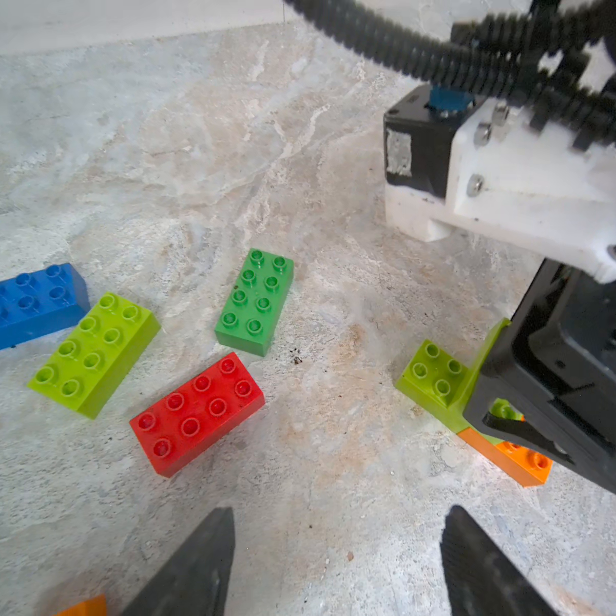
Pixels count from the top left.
### Rotate the picture so its right edge becomes the top. Is the lime brick at x=80, y=375 now above or below the orange brick at x=522, y=463?
below

### If you faced the camera, which of your ears, left or right, would be farther from the orange brick at x=522, y=463?
right

### To push the lime brick at x=80, y=375 off the nearer of the photo's left and right edges, which side of it do I poke, right or left?
right

